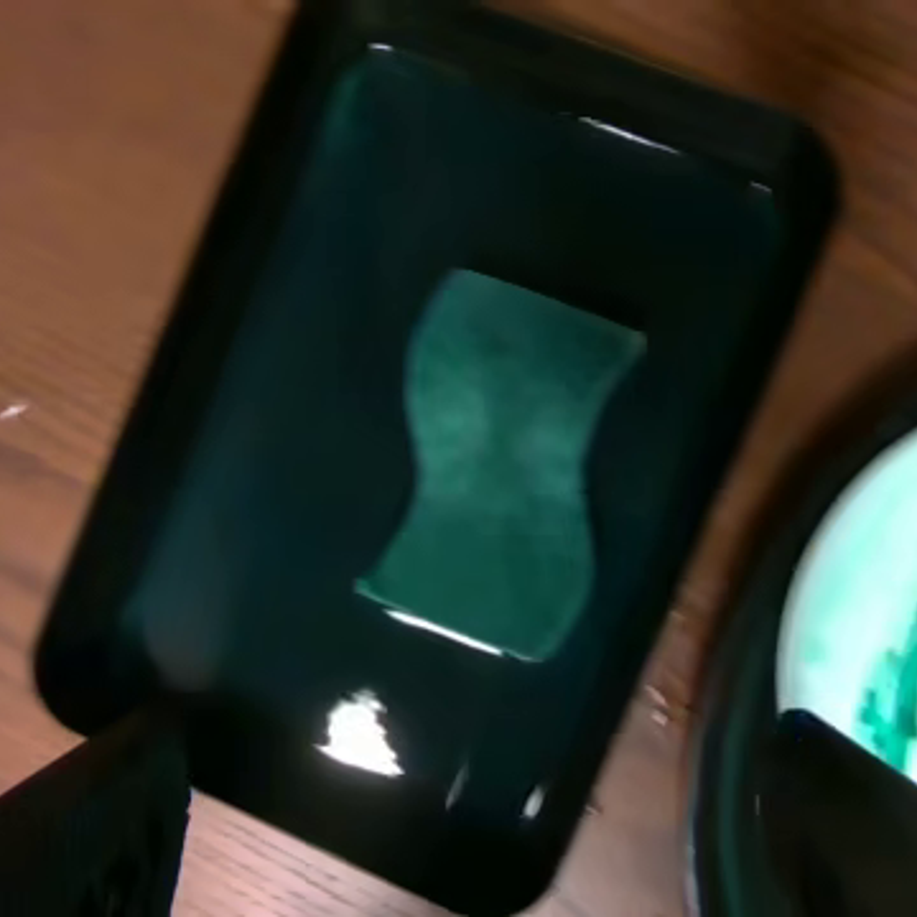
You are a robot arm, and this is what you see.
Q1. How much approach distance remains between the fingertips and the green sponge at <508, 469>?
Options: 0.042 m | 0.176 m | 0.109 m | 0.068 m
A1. 0.176 m

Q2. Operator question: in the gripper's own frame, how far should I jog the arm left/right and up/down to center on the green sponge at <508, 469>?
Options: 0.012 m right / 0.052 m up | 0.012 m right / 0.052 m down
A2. 0.012 m right / 0.052 m down

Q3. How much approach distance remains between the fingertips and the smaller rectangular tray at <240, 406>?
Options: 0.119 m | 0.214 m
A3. 0.214 m

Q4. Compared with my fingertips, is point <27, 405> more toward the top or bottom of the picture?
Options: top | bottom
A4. top

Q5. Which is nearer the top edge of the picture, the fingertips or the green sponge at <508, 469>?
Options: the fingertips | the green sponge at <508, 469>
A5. the green sponge at <508, 469>

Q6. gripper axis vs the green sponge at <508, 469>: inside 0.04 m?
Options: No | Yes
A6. No

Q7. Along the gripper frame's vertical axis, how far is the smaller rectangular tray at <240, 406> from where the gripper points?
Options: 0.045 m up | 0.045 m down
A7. 0.045 m down

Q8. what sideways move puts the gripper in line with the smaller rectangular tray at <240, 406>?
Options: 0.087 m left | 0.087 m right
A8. 0.087 m left

